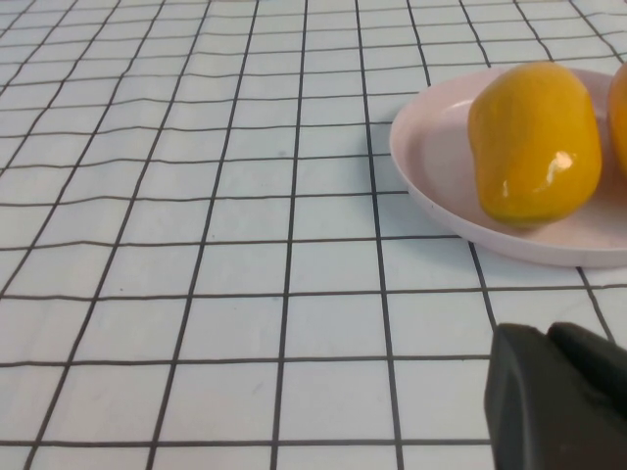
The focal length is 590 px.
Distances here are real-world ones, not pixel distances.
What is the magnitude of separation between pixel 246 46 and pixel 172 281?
290 millimetres

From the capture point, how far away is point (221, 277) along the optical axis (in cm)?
31.1

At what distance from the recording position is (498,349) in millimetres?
108

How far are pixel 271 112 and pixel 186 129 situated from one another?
0.207ft

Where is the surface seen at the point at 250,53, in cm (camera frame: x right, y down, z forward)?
(-5.2, -16.8, 51.4)

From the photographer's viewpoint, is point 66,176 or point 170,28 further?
point 170,28

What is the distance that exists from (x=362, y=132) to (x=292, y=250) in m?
0.125

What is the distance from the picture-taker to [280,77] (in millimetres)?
478

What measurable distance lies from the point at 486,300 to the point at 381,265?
55 mm

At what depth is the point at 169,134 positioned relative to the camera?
0.422 meters

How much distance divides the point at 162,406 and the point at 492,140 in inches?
8.22

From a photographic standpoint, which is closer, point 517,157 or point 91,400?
point 91,400

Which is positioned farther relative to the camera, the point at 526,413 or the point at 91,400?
the point at 91,400

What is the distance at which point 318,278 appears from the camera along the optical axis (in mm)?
307

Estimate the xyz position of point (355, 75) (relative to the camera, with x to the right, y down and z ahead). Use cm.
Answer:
(3.6, -13.7, 47.2)

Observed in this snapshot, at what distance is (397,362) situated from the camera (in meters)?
0.264

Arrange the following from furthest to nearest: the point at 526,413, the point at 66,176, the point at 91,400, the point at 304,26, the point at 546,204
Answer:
the point at 304,26 → the point at 66,176 → the point at 546,204 → the point at 91,400 → the point at 526,413

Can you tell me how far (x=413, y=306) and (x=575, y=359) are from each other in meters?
0.194

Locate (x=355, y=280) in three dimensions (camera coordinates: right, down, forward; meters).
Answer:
(0.023, 0.016, 0.304)

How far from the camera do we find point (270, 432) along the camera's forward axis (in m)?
0.243

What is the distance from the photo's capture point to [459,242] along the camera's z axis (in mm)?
320

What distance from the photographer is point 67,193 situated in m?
0.377

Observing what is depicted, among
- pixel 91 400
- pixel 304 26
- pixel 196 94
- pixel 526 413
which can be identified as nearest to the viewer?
pixel 526 413
